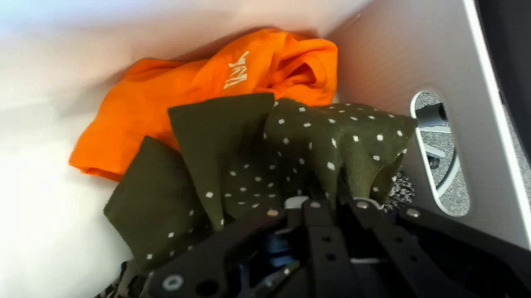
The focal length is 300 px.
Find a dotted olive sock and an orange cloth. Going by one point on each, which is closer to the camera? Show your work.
Dotted olive sock: at (249, 157), depth ≈ 17.9 cm
Orange cloth: at (208, 86), depth ≈ 23.5 cm
Comparison: 17.9 < 23.5
Closer to the camera: dotted olive sock
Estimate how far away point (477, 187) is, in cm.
21.0
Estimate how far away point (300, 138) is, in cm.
15.4
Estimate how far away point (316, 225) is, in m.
0.108
